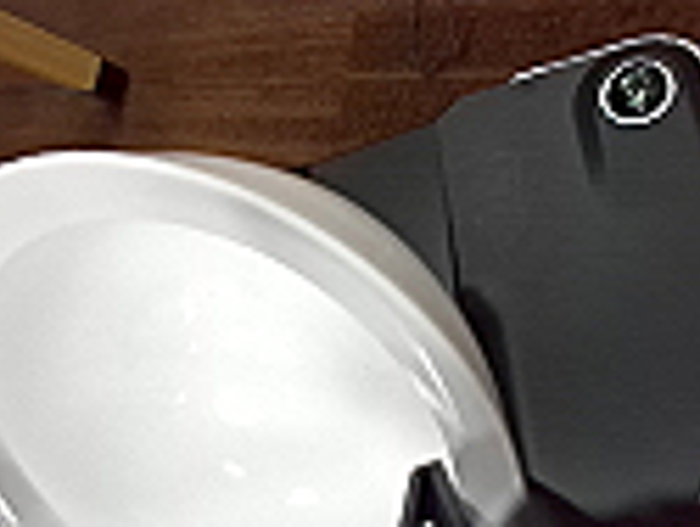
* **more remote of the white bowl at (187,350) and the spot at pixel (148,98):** spot at pixel (148,98)
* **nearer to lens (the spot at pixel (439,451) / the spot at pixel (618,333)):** spot at pixel (439,451)
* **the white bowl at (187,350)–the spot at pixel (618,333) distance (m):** 0.335
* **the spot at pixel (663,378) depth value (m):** 0.352
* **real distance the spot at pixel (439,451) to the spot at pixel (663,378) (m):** 0.294
